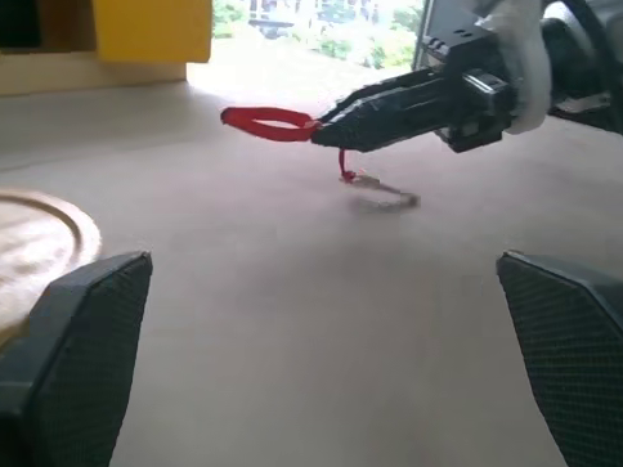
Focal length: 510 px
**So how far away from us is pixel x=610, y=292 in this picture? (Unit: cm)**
7.6

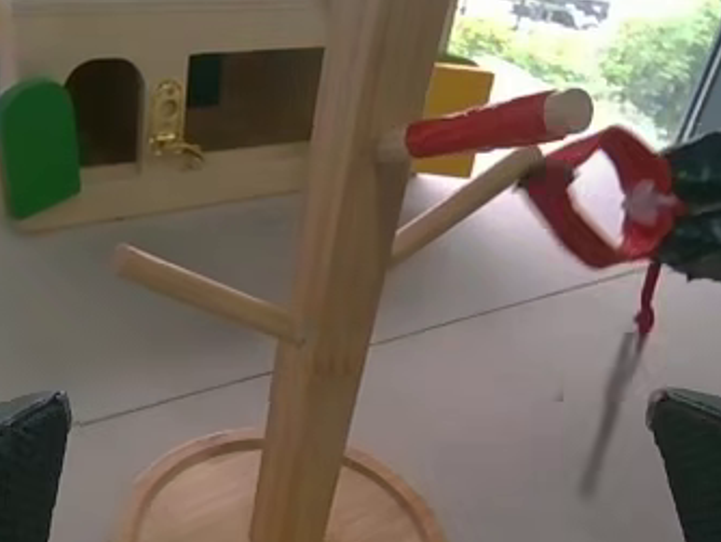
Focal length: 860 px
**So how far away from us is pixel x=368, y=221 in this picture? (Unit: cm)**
23.1

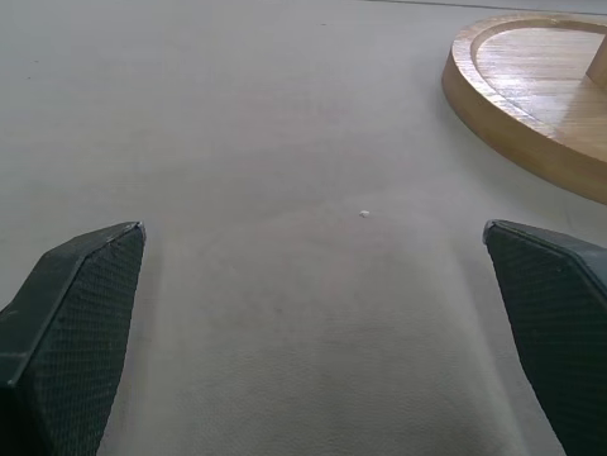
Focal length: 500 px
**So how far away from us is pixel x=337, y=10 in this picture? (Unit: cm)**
23.5

